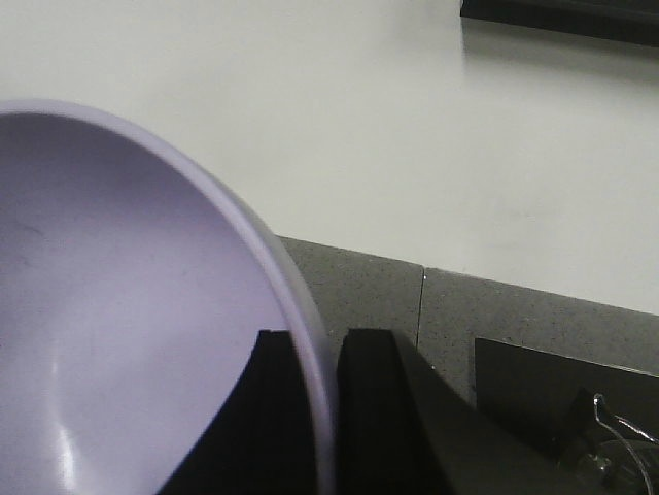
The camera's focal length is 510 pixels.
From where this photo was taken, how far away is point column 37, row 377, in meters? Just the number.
0.161
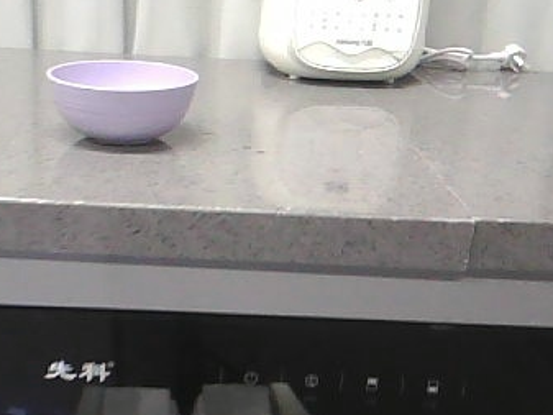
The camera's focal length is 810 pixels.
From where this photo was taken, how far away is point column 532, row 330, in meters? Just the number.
0.641
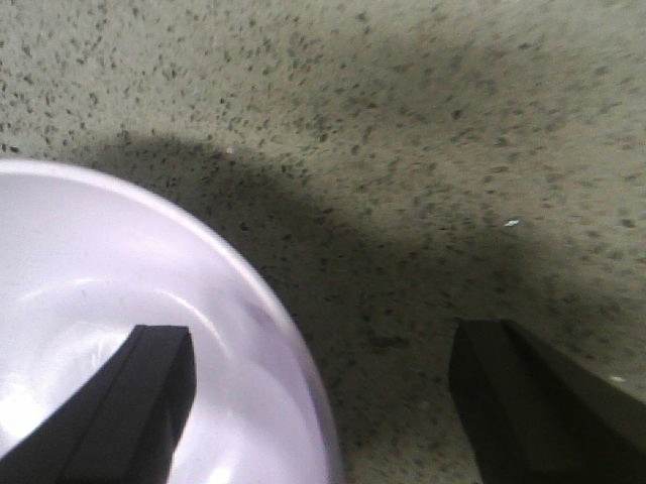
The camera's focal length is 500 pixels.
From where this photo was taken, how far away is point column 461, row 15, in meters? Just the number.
0.156
